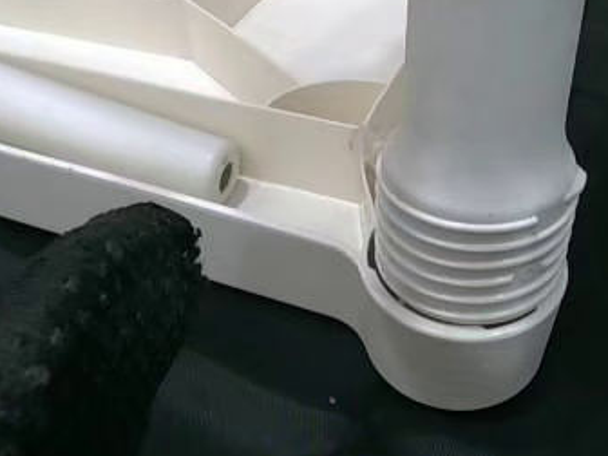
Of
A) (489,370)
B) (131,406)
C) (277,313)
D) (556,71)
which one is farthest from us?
(277,313)

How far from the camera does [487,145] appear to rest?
0.509ft

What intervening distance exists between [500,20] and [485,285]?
64 millimetres

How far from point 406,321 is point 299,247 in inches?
1.57

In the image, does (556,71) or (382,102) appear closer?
(556,71)

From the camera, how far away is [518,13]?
136 millimetres

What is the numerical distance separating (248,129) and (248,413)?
0.093 metres

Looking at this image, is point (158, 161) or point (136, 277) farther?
point (158, 161)

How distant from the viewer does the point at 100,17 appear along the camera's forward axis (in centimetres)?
33.8

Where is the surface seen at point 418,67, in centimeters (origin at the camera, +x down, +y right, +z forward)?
(-3.5, 2.5, 15.4)

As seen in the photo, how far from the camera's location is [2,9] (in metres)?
0.360

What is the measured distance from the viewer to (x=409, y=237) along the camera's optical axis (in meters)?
0.173

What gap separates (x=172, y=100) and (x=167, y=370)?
0.574 feet

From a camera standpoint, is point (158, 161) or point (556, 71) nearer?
point (556, 71)

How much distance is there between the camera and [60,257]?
77 millimetres

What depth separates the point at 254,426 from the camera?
21.7 centimetres

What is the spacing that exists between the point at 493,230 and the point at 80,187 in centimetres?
12.9

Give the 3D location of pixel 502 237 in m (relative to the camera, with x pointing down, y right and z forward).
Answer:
(0.002, 0.045, 0.164)

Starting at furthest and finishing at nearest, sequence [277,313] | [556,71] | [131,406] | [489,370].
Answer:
[277,313] → [489,370] → [556,71] → [131,406]

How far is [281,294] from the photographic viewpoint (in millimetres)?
232

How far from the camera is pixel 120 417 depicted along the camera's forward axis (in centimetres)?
7.9

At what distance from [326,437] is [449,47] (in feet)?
0.390

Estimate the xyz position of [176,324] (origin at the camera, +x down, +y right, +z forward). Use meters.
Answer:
(0.012, -0.016, 0.095)
